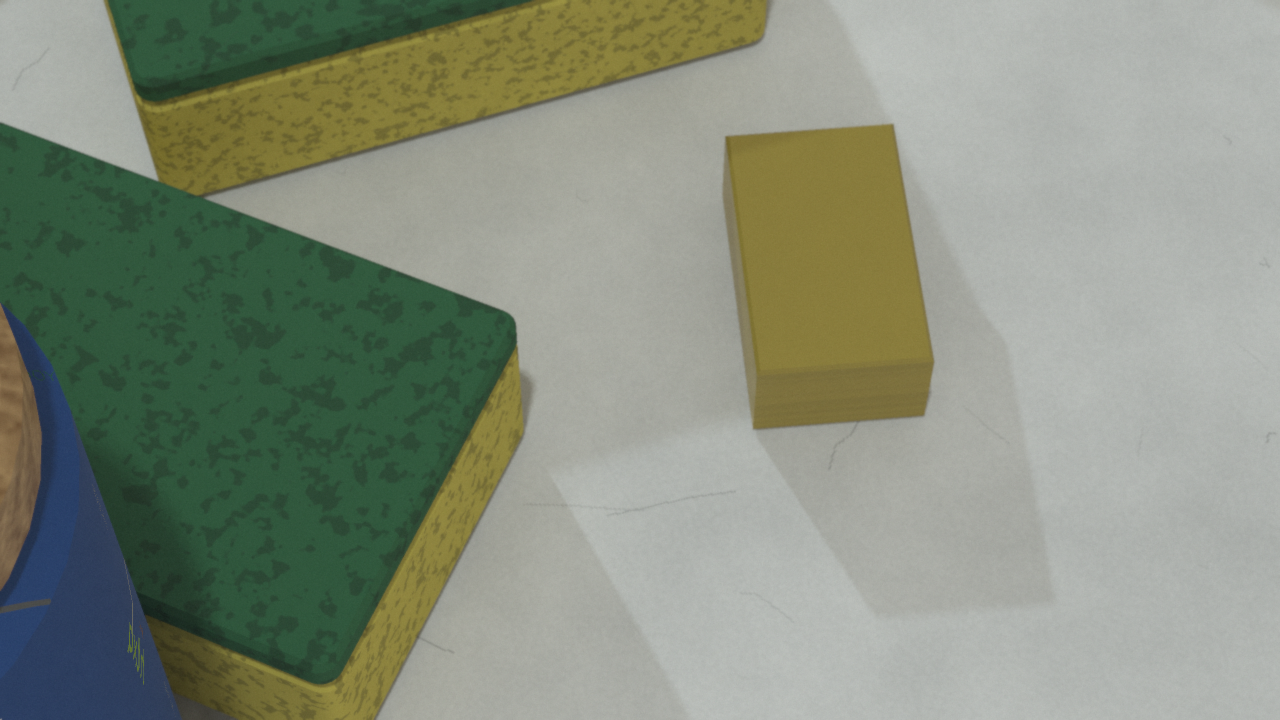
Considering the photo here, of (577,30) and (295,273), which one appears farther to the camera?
(577,30)

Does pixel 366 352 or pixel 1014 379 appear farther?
pixel 1014 379

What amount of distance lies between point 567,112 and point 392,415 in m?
0.094

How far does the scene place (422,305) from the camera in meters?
0.429

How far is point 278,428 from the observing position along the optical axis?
41.8 cm

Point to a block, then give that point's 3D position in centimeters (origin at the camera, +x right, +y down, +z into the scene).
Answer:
[825, 277], at (3.1, -1.4, 45.1)

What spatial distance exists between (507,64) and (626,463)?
0.250ft

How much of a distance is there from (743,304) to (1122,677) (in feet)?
0.287

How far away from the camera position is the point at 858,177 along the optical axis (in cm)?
46.2

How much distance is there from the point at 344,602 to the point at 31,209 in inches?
3.49

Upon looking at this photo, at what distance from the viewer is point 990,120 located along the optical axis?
1.612 ft

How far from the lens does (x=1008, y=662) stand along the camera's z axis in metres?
0.437

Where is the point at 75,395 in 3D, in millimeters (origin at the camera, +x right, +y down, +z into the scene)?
(-87, 5, 420)

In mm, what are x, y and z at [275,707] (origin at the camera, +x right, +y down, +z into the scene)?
(-56, 53, 417)

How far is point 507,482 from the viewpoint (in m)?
0.453

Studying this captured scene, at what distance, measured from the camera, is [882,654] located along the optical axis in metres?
0.437

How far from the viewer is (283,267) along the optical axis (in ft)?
1.419

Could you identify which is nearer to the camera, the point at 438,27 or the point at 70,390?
the point at 70,390
